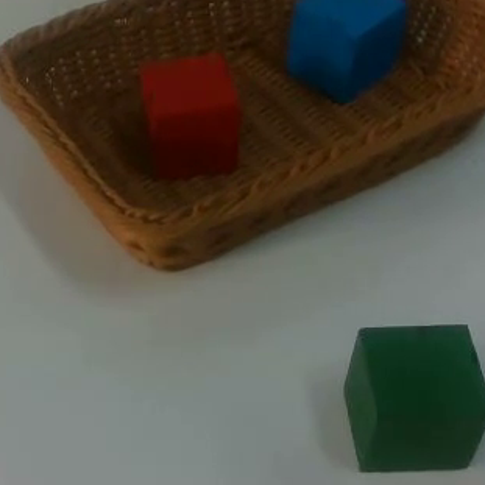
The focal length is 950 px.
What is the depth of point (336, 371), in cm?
48.9
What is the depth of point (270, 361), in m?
0.495
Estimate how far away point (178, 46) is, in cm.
62.3
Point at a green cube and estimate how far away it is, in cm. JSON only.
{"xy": [415, 400], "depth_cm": 41.9}
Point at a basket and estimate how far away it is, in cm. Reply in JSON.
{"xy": [231, 226], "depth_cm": 51.4}
